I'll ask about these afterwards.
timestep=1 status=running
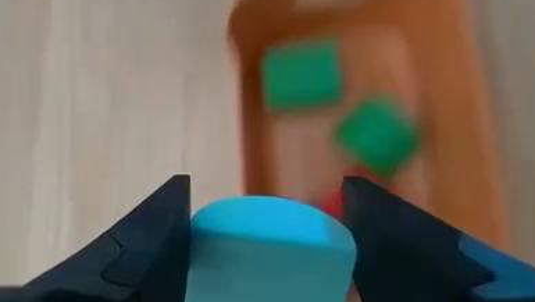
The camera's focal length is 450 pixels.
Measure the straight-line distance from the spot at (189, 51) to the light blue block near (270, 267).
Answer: ~0.193 m
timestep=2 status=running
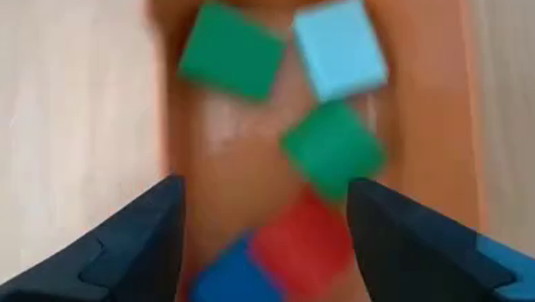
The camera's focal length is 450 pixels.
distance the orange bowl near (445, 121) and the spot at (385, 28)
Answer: Just about 0.045 m.
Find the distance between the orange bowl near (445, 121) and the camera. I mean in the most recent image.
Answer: Looks like 0.160 m.
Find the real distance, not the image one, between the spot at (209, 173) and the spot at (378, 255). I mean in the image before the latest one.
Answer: Roughly 0.173 m in a straight line.
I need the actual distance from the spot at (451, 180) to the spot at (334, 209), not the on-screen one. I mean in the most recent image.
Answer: It comes to 0.043 m.
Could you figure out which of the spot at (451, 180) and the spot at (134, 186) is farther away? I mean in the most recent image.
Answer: Looks like the spot at (134, 186).
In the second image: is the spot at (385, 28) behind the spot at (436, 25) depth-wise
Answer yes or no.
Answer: Yes
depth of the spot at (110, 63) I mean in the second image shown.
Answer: It's roughly 0.192 m from the lens.
